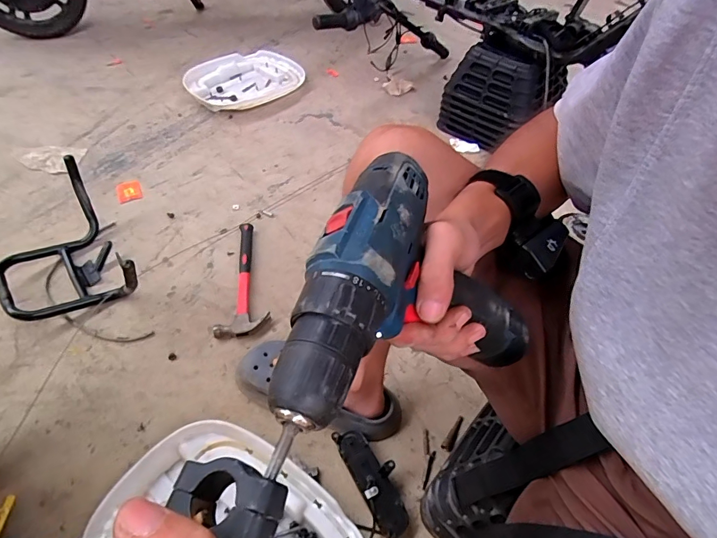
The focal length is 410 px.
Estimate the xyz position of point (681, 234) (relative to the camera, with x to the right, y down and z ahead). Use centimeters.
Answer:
(19.7, -2.1, 24.9)

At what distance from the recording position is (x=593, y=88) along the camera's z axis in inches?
12.52

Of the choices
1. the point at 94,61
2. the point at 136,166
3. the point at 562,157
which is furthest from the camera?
the point at 94,61

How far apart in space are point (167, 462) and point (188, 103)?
0.982 metres

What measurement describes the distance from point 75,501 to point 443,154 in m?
0.676

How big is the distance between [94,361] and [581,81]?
79.8 centimetres

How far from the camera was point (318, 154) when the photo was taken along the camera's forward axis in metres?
1.093

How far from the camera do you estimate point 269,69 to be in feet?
4.325

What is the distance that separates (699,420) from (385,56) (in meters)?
1.432

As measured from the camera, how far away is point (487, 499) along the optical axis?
0.452 meters

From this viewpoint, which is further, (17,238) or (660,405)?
(17,238)

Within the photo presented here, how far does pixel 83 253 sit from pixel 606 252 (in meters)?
0.926

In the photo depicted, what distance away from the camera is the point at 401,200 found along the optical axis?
245mm

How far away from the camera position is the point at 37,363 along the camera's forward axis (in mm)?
693

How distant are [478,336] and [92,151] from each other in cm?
111.8

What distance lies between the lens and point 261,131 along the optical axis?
3.766ft

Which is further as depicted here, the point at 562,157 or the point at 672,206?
the point at 562,157

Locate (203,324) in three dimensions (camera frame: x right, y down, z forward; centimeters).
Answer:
(-28.9, 10.3, 76.1)

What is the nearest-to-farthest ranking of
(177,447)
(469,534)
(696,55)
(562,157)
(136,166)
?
(696,55) → (562,157) → (469,534) → (177,447) → (136,166)

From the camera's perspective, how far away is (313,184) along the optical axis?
3.330ft

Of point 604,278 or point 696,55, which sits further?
point 604,278

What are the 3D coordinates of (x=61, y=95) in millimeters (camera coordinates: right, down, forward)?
(-841, -490, 1157)

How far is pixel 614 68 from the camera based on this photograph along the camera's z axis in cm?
29.8
